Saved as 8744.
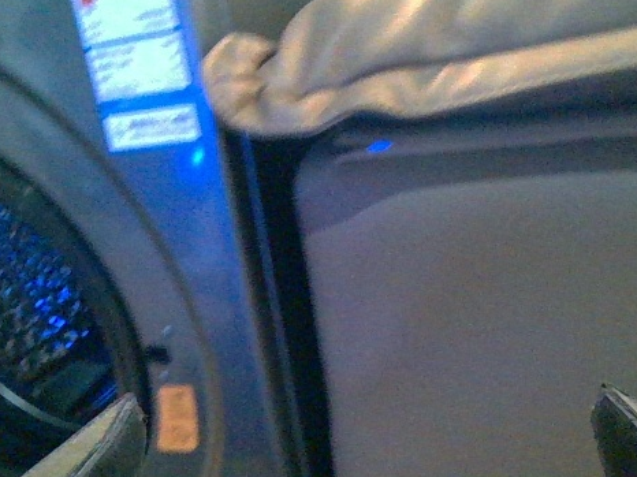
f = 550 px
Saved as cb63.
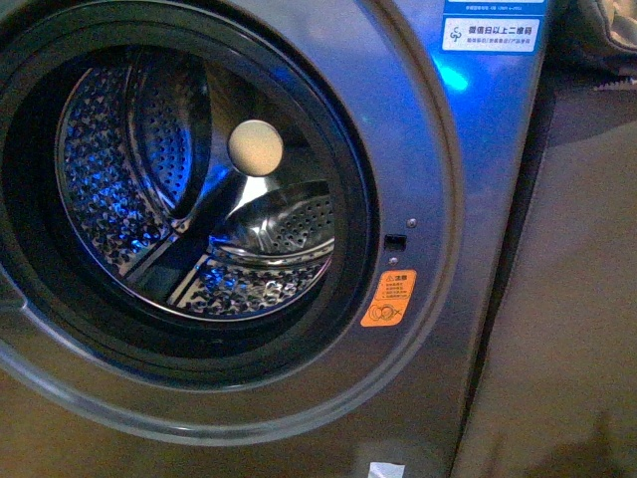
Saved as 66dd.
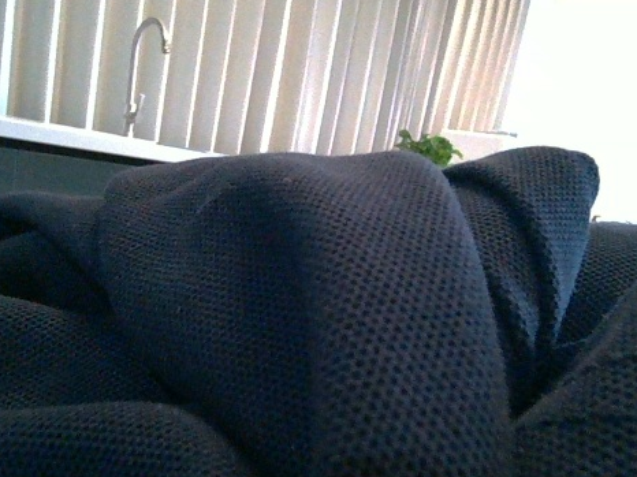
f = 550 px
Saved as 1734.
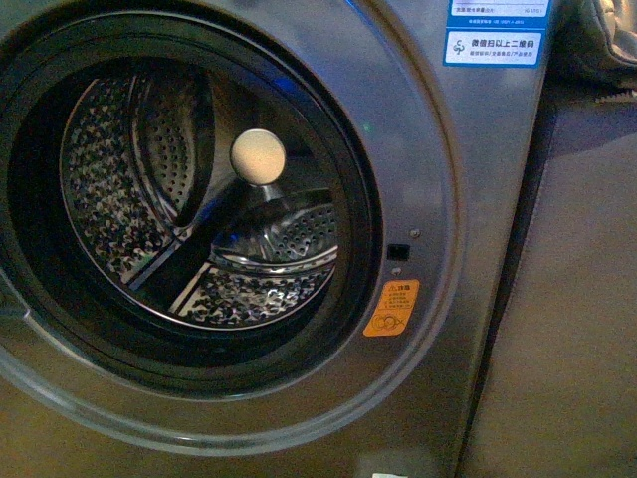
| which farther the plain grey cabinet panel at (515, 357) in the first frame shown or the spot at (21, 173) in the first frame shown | The spot at (21, 173) in the first frame shown |
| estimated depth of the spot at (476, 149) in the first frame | 11 inches |
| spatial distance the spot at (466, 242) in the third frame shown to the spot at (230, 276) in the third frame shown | 1 inch |
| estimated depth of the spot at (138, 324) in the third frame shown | 3 inches |
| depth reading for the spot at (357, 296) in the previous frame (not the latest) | 2 inches |
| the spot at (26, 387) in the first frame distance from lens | 25 inches |
